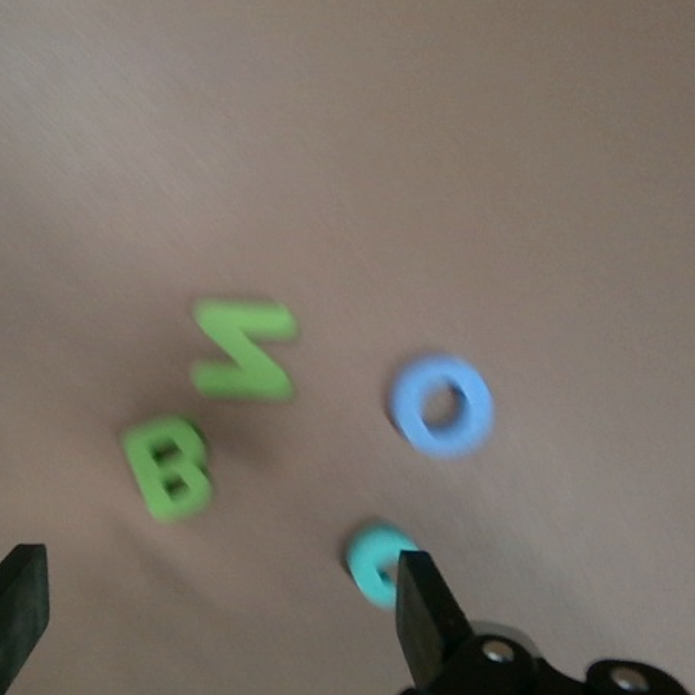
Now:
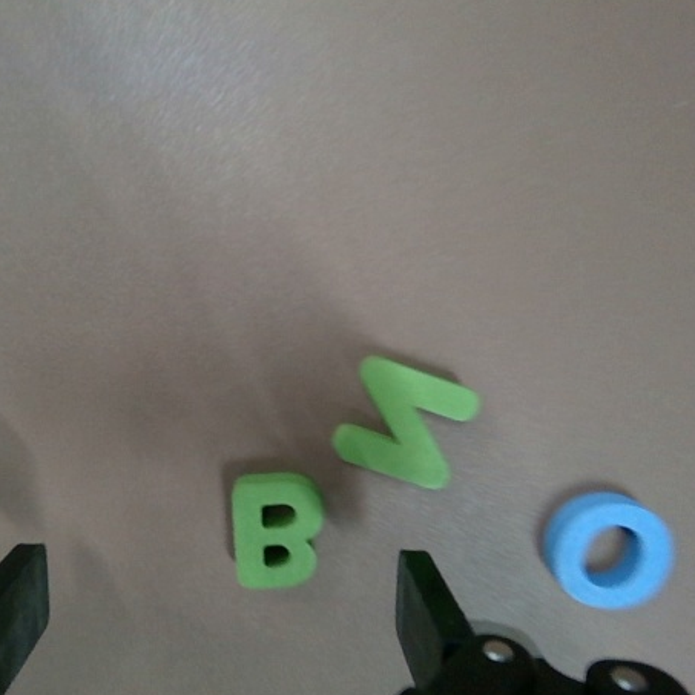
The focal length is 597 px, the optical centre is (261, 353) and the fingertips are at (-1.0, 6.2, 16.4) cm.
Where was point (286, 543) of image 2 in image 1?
[180, 474]
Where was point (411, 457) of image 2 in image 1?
[252, 375]
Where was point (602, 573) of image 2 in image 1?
[443, 428]
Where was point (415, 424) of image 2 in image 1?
[245, 347]
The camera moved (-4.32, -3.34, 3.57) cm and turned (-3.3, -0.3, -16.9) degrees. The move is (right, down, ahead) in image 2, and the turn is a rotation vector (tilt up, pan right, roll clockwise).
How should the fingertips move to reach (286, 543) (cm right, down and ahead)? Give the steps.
Same point in image 1: (180, 474)
Lens distortion: small
Without the rotation = (180, 474) rotated by (3.3, 0.3, 16.9) degrees = (157, 411)
Disparity in y = 411 - 543 = -132 px
Pixels from centre = 411 - 353 = 58 px
Depth = (focal length · move down - pixels from centre · move ahead) / disparity = (597 · (-3.34) - 58 · 3.57) / (-132) = (-1993.98 - 207.06) / (-132) = -2201.04 / (-132) = 16.7 cm
Right of the camera = (x - centre x) · depth / focal length = (286 - 261) · 16.7 / 597 = 0.7 cm
Down from the camera = (y - centre y) · depth / focal length = (543 - 353) · 16.7 / 597 = 5.3 cm
Offset = (right, down, depth) - fingertips = (0.7, 5.3, 16.7) - (-1.0, 6.2, 16.4) = (1.7, -0.9, 0.3) cm
Would closing now pinch that exact spot? yes
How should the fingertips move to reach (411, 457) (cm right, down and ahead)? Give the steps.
Same point in image 1: (252, 375)
Lens distortion: small
Without the rotation = (252, 375) rotated by (3.3, 0.3, 16.9) degrees = (254, 338)
Disparity in x = 254 - 411 = -157 px
Pixels from centre = 254 - 261 = -7 px
Depth = (focal length · move right - pixels from centre · move ahead) / disparity = (597 · (-4.32) - (-7) · 3.57) / (-157) = (-2579.04 - (-24.99)) / (-157) = -2554.05 / (-157) = 16.3 cm
Right of the camera = (x - centre x) · depth / focal length = (411 - 261) · 16.3 / 597 = 4.1 cm
Down from the camera = (y - centre y) · depth / focal length = (457 - 353) · 16.3 / 597 = 2.8 cm
Offset = (right, down, depth) - fingertips = (4.1, 2.8, 16.3) - (-1.0, 6.2, 16.4) = (5.1, -3.4, -0.1) cm
Would closing now pinch that exact spot? no
